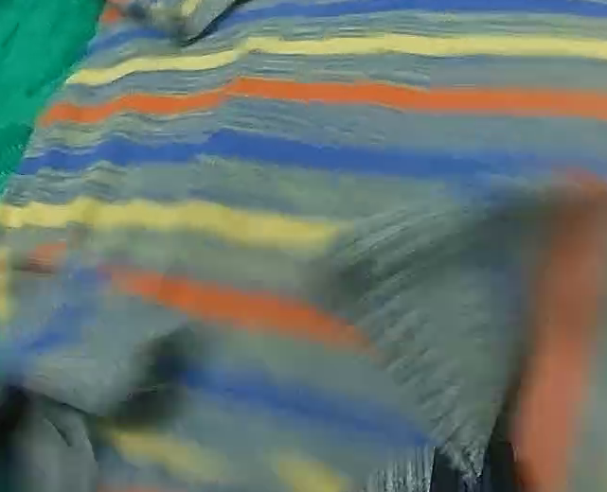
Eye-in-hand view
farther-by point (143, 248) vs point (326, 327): 4.5cm
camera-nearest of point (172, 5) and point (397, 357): point (397, 357)
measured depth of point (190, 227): 20.0cm
